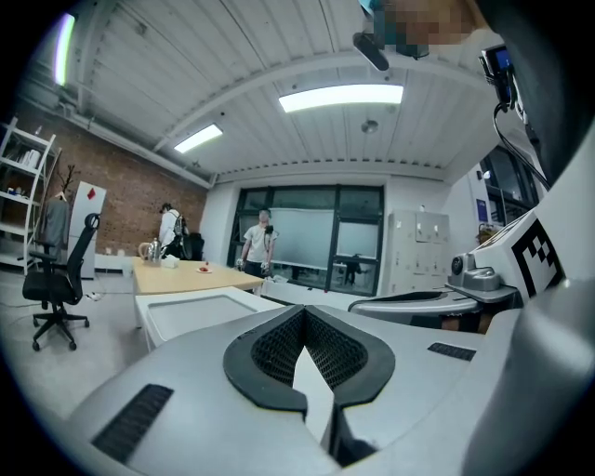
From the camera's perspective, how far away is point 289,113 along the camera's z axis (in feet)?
5.018

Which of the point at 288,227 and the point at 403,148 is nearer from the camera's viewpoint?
the point at 403,148

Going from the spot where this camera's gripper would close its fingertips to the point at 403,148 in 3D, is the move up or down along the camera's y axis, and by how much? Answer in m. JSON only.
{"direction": "up", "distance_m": 1.453}

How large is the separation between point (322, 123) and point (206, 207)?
140.59 inches

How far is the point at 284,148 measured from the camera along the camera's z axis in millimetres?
2278

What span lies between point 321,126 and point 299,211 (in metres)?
1.692

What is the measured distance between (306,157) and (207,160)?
2.334 meters

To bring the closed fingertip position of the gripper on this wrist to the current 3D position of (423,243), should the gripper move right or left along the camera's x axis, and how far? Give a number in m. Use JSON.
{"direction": "right", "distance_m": 1.653}

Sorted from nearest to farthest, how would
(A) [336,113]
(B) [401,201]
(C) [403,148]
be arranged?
1. (A) [336,113]
2. (C) [403,148]
3. (B) [401,201]

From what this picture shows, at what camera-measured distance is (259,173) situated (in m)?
2.971

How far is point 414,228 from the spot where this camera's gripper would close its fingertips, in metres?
2.169

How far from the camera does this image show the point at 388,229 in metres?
2.056

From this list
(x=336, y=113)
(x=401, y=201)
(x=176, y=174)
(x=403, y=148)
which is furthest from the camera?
(x=176, y=174)

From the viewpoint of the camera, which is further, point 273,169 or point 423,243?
point 273,169

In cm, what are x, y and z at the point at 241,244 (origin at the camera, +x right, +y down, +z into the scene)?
(-146.1, 18.1, 324.8)

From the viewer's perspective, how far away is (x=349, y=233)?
2.645 m

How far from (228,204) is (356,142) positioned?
10.114 feet

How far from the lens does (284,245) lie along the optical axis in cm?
300.3

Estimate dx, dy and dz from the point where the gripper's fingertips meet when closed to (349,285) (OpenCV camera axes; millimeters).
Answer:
(899, 889, 2414)

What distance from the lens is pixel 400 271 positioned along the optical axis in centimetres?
163.2

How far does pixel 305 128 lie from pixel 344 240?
2.039 m

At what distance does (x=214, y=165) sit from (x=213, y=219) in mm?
1398

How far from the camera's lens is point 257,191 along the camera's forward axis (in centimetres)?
345.4

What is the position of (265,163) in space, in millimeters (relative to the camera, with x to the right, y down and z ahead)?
(-783, -1599, 2798)

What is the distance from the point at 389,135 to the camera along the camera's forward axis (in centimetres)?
156.5

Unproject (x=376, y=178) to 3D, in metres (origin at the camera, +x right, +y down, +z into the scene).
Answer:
(1.394, -1.068, 2.312)

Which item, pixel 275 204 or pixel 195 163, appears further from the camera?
pixel 275 204
